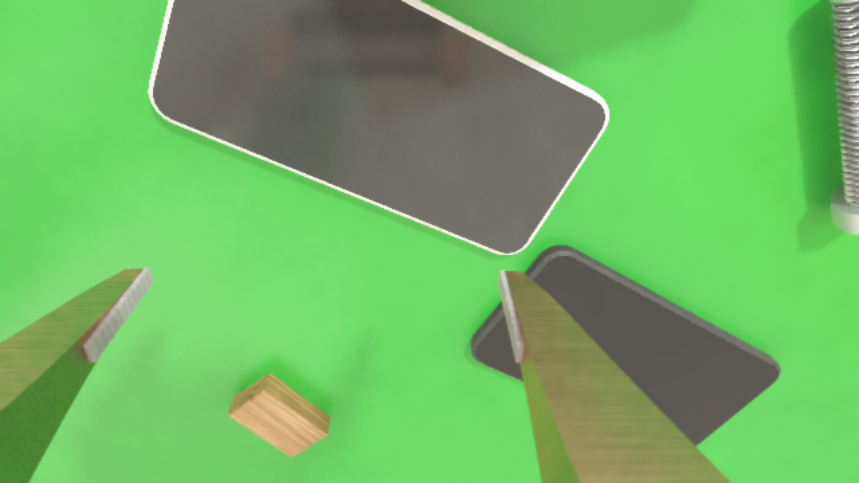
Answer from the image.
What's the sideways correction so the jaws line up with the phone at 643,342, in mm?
130 millimetres to the right.
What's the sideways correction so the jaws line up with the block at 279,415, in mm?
48 millimetres to the left.
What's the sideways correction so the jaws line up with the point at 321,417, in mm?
29 millimetres to the left.
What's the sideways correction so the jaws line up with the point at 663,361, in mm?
143 millimetres to the right.
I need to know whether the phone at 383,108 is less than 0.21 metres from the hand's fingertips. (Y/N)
Y.
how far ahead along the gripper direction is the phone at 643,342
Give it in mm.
Around 93 millimetres.
